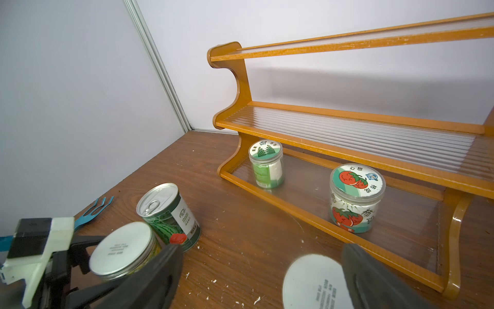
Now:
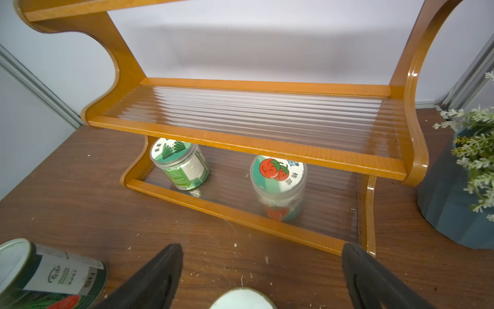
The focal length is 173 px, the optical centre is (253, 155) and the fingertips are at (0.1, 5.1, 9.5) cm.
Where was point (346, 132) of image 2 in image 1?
[434, 156]
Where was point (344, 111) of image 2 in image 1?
[431, 141]
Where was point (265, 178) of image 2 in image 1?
[344, 184]
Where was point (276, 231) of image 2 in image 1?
[345, 238]
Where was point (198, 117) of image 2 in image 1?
[294, 129]
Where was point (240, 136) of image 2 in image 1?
[331, 145]
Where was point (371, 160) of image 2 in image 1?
[460, 177]
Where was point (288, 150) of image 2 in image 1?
[374, 159]
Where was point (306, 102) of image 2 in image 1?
[391, 130]
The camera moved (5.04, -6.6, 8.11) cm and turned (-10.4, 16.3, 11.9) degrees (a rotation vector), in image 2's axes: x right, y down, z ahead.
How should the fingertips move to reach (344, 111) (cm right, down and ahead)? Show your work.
Match in image 1: (431, 141)
Lens distortion: small, but non-square pixels can throw off triangulation
Depth: about 23.8 cm
Right of the camera: about 12.4 cm
Down from the camera: about -5.6 cm
From the fingertips = (right, down, depth) - fingertips = (12.4, -5.6, 23.8) - (0.1, 5.1, 9.5) = (12.3, -10.7, 14.3) cm
If I closed now, would that point be between the fingertips? no
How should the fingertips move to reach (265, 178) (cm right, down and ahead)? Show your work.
Match in image 1: (344, 184)
Lens distortion: small
Without the rotation = (344, 184) rotated by (10.4, -16.3, -11.9) degrees = (288, 139)
Disparity in y = 139 - 178 = -39 px
Pixels from centre = 139 - 155 = -16 px
Depth = (focal length * move down - pixels from centre * move ahead) / disparity = (173 * (-6.6) - (-16) * 8.11) / (-39) = (-1141.8 - (-129.76)) / (-39) = -1012.04 / (-39) = 25.9 cm
Right of the camera = (x - centre x) * depth / focal length = (265 - 253) * 25.9 / 173 = 1.8 cm
Down from the camera = (y - centre y) * depth / focal length = (178 - 155) * 25.9 / 173 = 3.4 cm
From the fingertips = (right, down, depth) - fingertips = (1.8, 3.4, 25.9) - (0.1, 5.1, 9.5) = (1.7, -1.7, 16.4) cm
If I closed now, would that point be between the fingertips? no
